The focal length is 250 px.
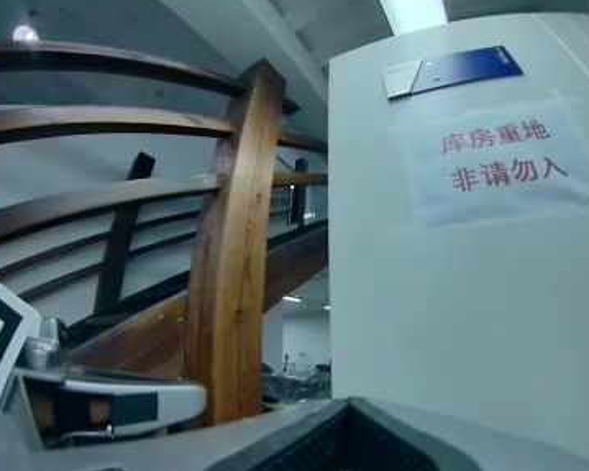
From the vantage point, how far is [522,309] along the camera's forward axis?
214mm

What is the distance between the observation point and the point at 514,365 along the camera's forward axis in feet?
0.646

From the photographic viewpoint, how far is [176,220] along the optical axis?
1.989m

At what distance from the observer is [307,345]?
316.5 centimetres

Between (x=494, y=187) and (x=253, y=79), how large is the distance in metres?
0.919

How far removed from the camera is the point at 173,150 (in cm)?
209.9

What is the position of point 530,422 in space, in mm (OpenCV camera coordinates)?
(271, 218, 156)

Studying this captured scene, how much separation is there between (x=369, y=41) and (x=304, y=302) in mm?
3061

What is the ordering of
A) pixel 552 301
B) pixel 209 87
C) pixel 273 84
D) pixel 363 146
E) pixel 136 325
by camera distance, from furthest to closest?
pixel 273 84, pixel 209 87, pixel 136 325, pixel 363 146, pixel 552 301

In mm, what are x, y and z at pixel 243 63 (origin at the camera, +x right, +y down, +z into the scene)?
(-236, -721, 978)

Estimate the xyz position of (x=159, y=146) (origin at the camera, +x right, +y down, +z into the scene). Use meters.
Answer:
(-1.126, -0.742, 2.006)

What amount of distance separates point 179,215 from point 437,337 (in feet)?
6.889

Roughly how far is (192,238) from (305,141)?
4.392 feet

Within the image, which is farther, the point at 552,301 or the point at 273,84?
the point at 273,84

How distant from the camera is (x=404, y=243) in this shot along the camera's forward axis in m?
0.339

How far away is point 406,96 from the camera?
44.0 cm

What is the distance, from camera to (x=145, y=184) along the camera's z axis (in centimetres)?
54.1

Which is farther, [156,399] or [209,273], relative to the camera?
[209,273]

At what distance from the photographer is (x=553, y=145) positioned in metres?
0.248

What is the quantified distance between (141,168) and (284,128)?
1.370 meters

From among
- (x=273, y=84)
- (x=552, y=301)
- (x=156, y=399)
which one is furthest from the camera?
(x=273, y=84)

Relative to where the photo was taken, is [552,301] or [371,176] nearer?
[552,301]

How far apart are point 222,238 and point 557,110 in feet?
2.423
